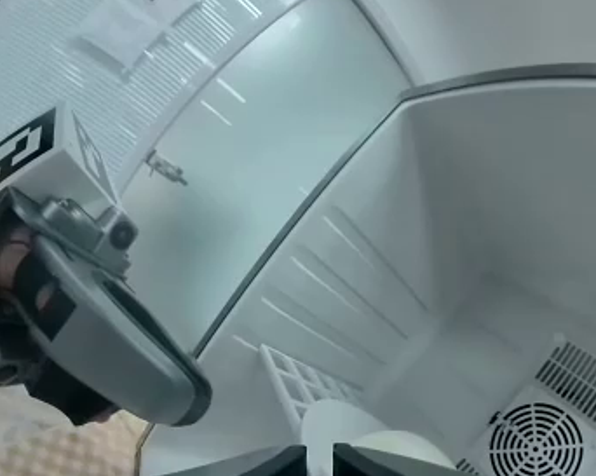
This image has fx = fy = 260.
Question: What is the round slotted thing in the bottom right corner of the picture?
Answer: A round fan vent

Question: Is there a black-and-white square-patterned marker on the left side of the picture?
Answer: Yes, there is.

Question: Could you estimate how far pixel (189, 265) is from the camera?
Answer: 133.9 centimetres

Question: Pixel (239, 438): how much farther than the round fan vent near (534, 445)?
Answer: 10.0 centimetres

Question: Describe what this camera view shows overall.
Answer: The view looks into a white, box-like compartment with ridged walls, a white rack and dark vent grilles. A grey mechanical device with a black-and-white marker sticks in from the left, and a pale frosted panel and a slatted white surface are behind it.

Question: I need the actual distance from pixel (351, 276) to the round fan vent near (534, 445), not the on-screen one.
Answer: 21.5 centimetres

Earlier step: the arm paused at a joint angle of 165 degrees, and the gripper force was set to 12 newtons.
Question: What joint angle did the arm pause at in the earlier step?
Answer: 165 degrees

